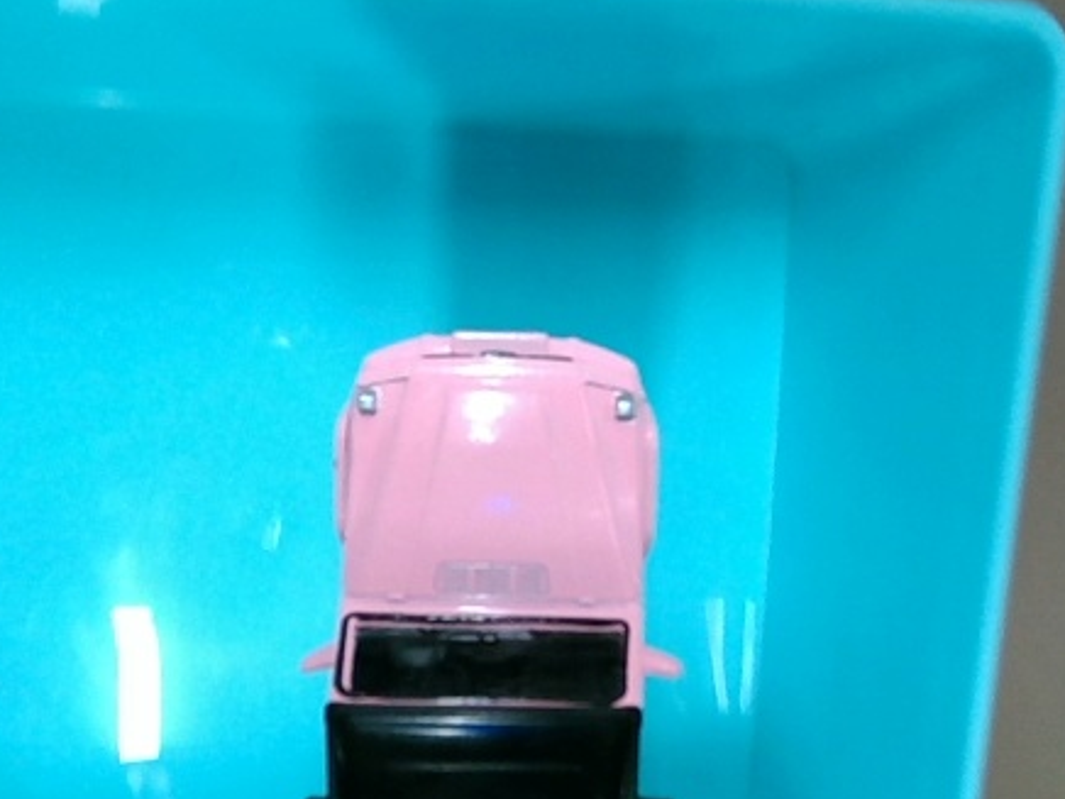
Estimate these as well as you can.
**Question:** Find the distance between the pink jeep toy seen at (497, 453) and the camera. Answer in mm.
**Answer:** 150 mm

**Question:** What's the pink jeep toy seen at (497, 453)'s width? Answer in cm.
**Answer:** 5.1 cm

